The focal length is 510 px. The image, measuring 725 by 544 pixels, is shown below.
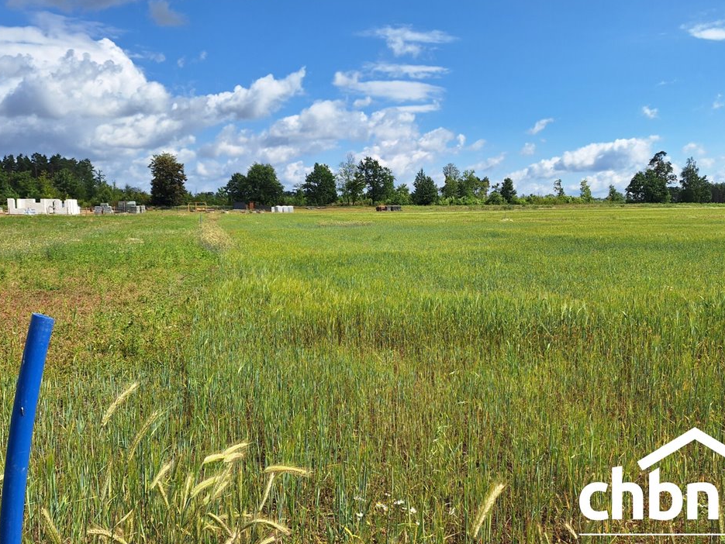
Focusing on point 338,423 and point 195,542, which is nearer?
point 195,542

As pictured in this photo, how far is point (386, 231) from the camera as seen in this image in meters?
34.0

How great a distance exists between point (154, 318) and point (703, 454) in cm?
715

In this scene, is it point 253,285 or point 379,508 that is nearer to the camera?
point 379,508

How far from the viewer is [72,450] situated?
3712mm

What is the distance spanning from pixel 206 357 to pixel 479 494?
3525 millimetres

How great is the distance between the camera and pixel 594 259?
14.8m

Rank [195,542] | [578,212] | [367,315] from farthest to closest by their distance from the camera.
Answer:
[578,212]
[367,315]
[195,542]

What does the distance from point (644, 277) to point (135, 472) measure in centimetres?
1069

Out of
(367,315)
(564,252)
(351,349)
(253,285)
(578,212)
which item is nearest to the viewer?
(351,349)

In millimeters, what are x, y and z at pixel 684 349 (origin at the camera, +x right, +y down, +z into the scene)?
(3869, 929, 6021)

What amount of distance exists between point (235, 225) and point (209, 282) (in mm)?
34524

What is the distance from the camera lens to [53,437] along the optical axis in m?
3.89

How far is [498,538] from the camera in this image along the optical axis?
2.85 m

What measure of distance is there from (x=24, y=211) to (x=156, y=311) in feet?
249

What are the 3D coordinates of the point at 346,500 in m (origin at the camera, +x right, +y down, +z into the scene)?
(-0.10, 1.36, 3.01)

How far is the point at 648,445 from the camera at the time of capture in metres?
3.79

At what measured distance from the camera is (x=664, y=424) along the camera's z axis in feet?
14.1

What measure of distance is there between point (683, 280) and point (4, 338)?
472 inches

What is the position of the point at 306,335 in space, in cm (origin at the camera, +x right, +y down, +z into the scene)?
(-79, 91, 726)

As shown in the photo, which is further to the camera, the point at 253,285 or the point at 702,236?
the point at 702,236

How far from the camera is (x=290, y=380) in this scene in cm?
508

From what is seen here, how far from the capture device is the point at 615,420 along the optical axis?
4075 millimetres
